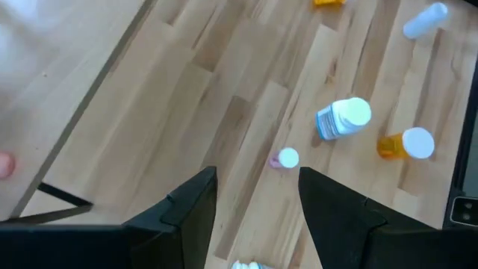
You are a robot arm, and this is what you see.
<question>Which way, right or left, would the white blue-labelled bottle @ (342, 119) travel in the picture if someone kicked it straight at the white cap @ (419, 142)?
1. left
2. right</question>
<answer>2.</answer>
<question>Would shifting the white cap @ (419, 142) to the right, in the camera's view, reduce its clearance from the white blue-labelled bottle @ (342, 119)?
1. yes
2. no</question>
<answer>2.</answer>
